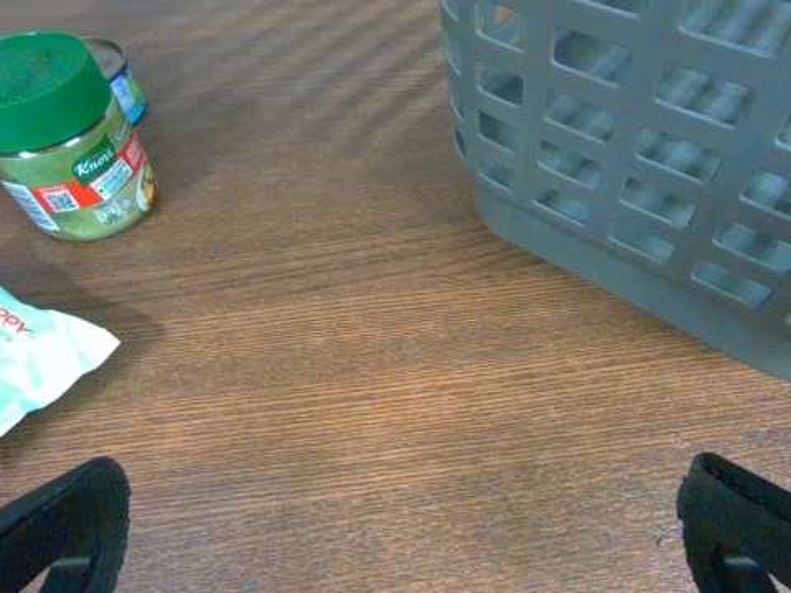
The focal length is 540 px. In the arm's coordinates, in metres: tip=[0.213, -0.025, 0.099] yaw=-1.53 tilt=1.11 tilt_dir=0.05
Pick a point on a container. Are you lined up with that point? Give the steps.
Container: at (20, 91)
Spot straight below the gripper: below the image
Gap right in the image: about -0.177 m
Gap up in the image: about 0.179 m
Image right, in the arm's axes = (cos(yaw), sin(yaw)) = (cos(-1.53), sin(-1.53)) = (0.041, -0.999)
Image up, in the arm's axes = (-sin(yaw), cos(yaw)) = (0.999, 0.041)
Move = gap right * image right + gap up * image up = -0.177 * (0.041, -0.999) + 0.179 * (0.999, 0.041) = (0.172, 0.184) m
Target = tip + move = (0.213, -0.025) + (0.172, 0.184) = (0.385, 0.159) m
Distance to move = sqrt(0.172^2 + 0.184^2) = 0.252 m
Lined up (within 0.02 m)? 0.252 >= 0.02, so no
